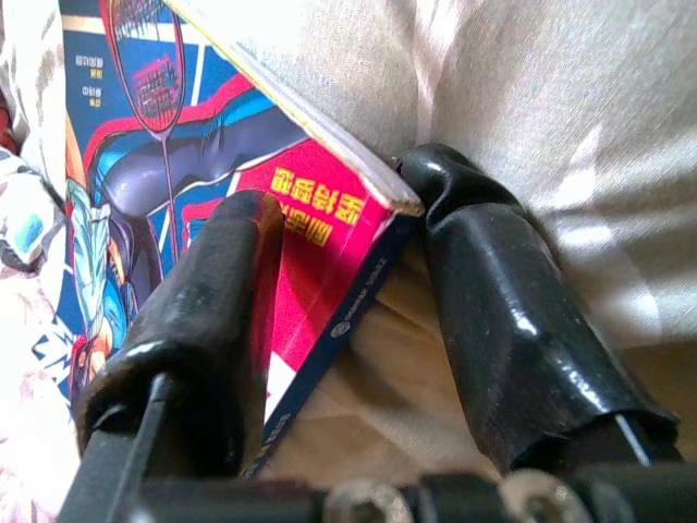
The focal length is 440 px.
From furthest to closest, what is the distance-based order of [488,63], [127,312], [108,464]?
1. [127,312]
2. [488,63]
3. [108,464]

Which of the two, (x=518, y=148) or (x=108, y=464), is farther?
(x=518, y=148)

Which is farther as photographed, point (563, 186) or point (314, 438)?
point (314, 438)

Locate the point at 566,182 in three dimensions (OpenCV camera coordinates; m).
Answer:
(0.039, -0.013, 0.076)

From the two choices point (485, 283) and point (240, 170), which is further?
point (240, 170)

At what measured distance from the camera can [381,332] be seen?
0.100m

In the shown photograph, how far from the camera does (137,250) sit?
169mm

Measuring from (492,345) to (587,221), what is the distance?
0.032 m

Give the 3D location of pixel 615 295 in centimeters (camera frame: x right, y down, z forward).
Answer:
(4.9, 0.7, 7.7)

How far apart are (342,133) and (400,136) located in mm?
13

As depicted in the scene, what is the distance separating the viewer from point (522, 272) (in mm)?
61

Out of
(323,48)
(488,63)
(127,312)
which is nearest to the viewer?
(488,63)

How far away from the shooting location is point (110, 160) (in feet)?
0.557

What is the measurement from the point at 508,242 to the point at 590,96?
0.029 metres

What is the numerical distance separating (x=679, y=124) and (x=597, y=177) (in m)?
0.013

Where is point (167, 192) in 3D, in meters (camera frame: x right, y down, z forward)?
(-0.061, -0.023, 0.149)

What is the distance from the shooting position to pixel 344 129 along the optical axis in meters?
0.103

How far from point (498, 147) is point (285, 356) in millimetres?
70

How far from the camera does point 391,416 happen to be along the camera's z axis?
0.106m

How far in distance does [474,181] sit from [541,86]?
0.065 feet

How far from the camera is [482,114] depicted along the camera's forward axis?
8.4cm

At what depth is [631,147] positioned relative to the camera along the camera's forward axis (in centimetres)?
6.8

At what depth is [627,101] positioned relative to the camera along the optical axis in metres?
0.066
